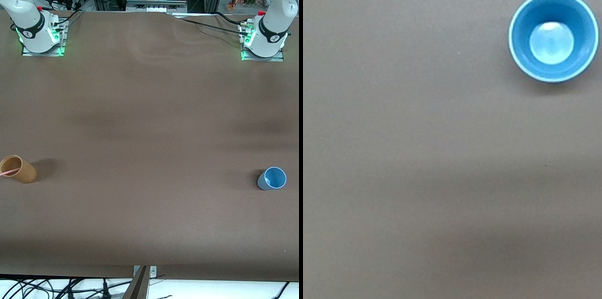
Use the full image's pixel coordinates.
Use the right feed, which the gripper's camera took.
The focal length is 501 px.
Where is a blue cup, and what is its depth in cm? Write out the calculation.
Location: (554, 41)
Edge pixels: (510, 36), (597, 36)
Size in the image = 597 - 510 = 87 px
Actual size ≈ 8.9 cm
Depth = focal length · actual size / size in the image = 501 · 8.9 / 87 = 51.3 cm
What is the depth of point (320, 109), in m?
0.56
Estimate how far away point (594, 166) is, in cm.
56.9
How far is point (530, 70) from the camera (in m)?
0.52
